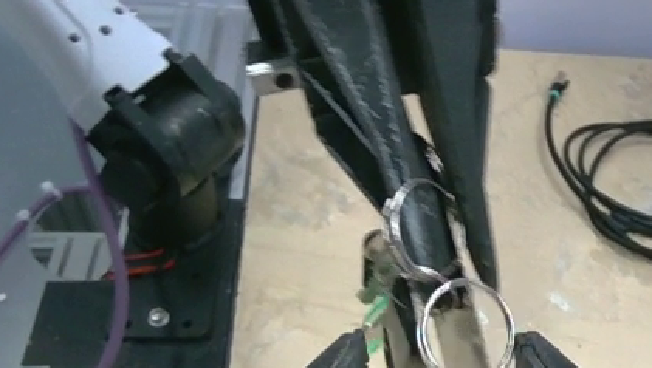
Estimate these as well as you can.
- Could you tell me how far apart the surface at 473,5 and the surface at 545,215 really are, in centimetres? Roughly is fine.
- around 45 cm
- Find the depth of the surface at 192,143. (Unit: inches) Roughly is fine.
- around 17 in
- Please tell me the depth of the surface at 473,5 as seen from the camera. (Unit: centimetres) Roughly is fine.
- around 15 cm
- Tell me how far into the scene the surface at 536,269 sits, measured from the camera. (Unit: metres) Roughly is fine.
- around 0.53 m
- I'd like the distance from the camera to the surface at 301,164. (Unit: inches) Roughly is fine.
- around 24 in
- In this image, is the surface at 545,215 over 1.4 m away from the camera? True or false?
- false
